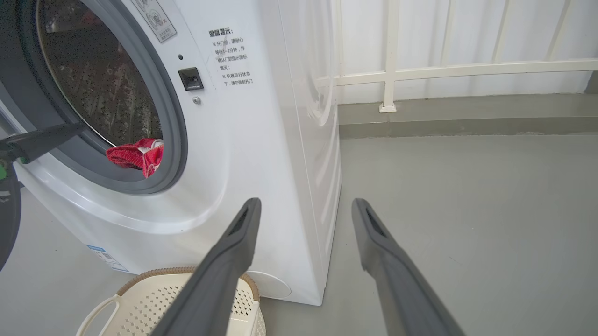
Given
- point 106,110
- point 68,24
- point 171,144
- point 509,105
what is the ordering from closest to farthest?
point 171,144
point 68,24
point 106,110
point 509,105

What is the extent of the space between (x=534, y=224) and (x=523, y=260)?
117 mm

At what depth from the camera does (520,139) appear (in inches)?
29.16

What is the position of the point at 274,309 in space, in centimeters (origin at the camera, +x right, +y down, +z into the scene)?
(-4.7, 29.0, 45.5)

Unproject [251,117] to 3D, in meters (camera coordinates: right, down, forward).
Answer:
(-0.045, -0.046, 0.217)

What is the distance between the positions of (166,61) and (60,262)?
865mm

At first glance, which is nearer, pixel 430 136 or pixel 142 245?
pixel 142 245

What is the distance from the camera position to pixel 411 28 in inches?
32.18

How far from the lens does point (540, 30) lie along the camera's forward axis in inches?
28.99

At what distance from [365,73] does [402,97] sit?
20.6 cm

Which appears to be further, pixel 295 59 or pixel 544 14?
pixel 544 14

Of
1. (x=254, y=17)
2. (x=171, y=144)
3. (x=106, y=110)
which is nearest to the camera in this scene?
(x=254, y=17)

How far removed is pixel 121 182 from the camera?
37.1cm

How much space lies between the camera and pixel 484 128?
785 mm

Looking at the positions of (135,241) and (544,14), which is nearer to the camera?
(135,241)

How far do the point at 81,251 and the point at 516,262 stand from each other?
1.164 meters

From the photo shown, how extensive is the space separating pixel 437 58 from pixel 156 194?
101.0 centimetres

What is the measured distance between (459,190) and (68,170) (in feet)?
2.876

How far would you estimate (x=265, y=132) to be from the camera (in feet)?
0.735

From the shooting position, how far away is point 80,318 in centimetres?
51.0

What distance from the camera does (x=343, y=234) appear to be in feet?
1.861

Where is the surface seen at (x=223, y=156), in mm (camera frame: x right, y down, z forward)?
(-90, -11, 273)

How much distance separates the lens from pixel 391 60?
83.3 cm
